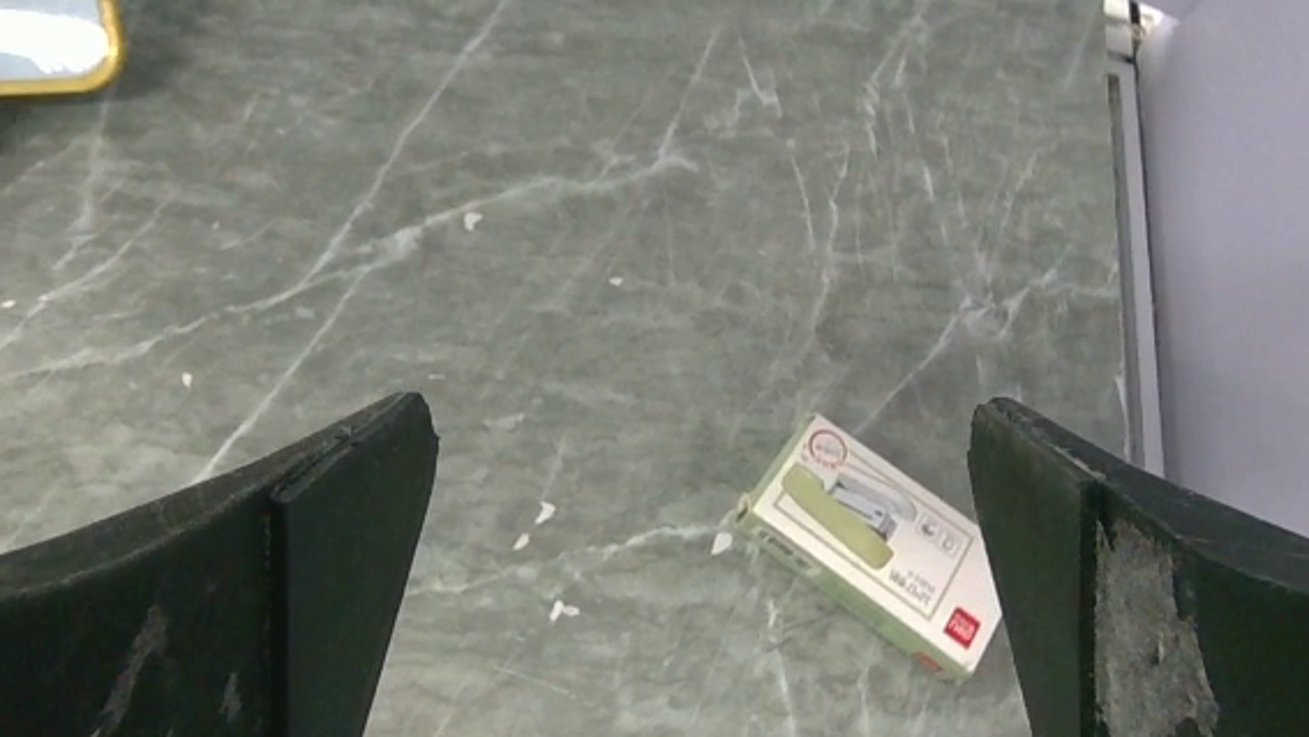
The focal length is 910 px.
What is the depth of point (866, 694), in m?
0.383
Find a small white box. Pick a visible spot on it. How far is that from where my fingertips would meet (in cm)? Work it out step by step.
Where the fingertips would meet: pixel (716, 406), depth ≈ 14.9 cm
Small white box: pixel (834, 511), depth ≈ 37.3 cm
Forward = object depth − fingertip depth = 37.3 − 14.9 = 22.4 cm
Right of the fingertips ≈ 4.4 cm
Down from the fingertips ≈ 6.9 cm
Straight-line distance = √(forward² + right² + down²) = √(22.4² + 4.4² + 6.9²) = 23.8 cm
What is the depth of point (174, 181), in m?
0.424
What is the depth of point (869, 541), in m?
0.371
